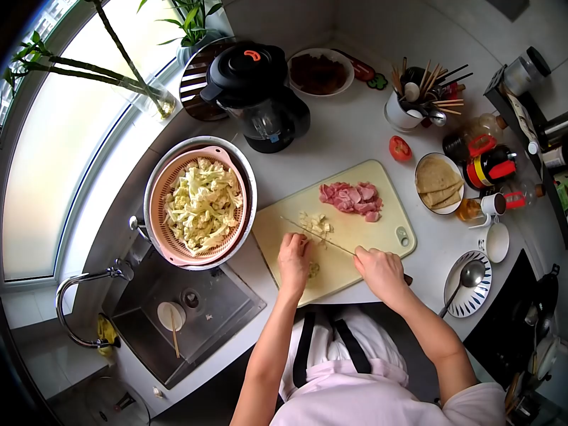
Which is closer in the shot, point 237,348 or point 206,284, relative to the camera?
point 237,348

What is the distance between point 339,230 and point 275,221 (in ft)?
0.548

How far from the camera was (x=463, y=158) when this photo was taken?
1.514 ft

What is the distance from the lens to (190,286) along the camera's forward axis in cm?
81.0

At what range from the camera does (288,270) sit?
0.458 meters

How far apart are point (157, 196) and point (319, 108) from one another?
1.672ft

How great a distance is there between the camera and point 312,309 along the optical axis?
64.2 centimetres

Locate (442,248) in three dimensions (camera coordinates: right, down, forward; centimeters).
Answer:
(46.6, 10.6, 51.8)

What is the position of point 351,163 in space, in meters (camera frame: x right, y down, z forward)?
(0.179, -0.134, 0.554)

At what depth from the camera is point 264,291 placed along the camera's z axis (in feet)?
1.916

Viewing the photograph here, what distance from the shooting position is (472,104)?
0.377 metres

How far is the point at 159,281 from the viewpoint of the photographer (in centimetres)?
82.5

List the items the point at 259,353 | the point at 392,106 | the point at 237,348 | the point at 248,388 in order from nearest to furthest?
the point at 248,388
the point at 259,353
the point at 392,106
the point at 237,348

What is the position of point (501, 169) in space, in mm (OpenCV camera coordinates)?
(582, -122, 359)

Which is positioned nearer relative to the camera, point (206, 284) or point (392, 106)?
point (392, 106)

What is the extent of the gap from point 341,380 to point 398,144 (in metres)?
0.569

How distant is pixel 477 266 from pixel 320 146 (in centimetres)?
60.2

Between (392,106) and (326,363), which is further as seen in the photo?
(392,106)

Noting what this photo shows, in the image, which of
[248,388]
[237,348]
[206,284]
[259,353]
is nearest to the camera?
[248,388]

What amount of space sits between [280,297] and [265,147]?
374 millimetres

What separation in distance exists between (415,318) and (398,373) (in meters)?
0.168

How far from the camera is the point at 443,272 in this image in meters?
0.519

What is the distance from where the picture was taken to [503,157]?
1.122ft
